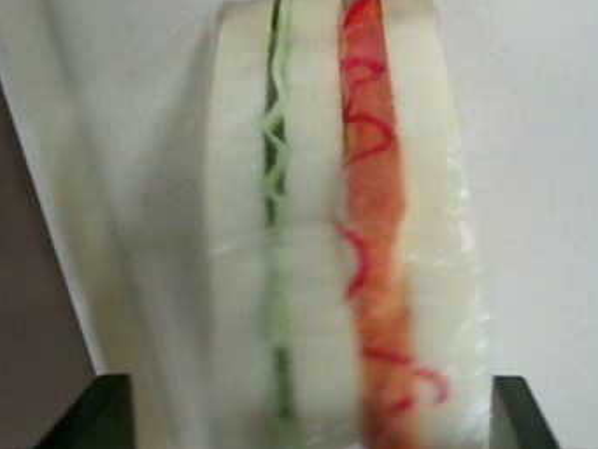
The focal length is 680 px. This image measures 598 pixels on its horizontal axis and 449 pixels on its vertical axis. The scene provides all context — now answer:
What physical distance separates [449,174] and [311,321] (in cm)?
3.6

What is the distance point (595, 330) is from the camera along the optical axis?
0.724 ft

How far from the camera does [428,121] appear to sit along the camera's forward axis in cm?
12.7

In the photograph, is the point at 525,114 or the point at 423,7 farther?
the point at 525,114

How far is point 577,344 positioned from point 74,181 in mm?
164

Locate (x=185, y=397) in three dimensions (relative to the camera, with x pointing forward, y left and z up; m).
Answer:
(0.192, 0.030, -0.046)

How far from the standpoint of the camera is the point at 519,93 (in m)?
0.18

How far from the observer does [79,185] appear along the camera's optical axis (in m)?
0.16

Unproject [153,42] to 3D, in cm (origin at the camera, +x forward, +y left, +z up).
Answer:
(15.2, 3.2, 4.0)

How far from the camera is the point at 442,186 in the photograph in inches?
4.79

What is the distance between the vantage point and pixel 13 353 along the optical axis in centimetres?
18.3

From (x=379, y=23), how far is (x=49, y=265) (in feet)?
0.33

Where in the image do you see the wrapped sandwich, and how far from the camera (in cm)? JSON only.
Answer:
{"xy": [337, 270], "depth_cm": 12.0}

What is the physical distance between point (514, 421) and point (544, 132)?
89mm

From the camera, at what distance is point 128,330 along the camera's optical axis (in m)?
0.19

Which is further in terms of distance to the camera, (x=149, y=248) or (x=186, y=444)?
(x=186, y=444)

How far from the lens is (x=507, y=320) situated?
0.21m

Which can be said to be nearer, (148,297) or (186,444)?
(148,297)
